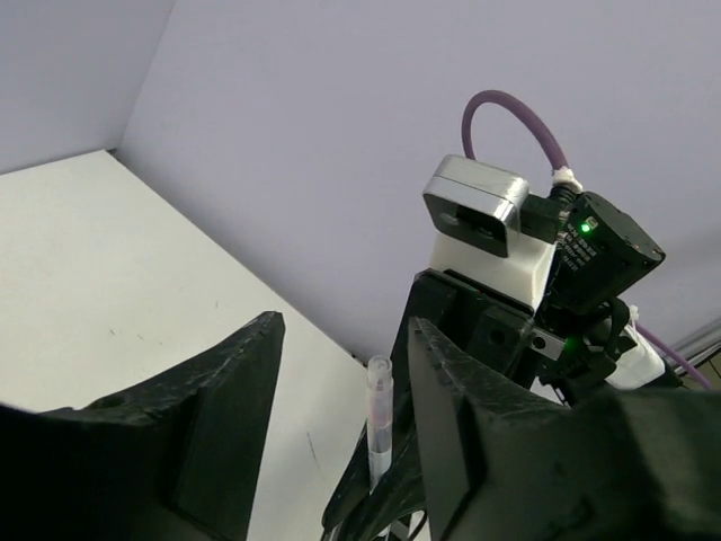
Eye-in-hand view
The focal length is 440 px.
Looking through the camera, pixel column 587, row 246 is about 10 in away.
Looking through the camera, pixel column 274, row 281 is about 36 in away.
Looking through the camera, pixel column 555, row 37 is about 24 in away.
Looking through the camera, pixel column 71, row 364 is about 22 in away.
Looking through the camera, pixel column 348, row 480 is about 8 in away.
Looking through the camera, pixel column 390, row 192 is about 30 in away.
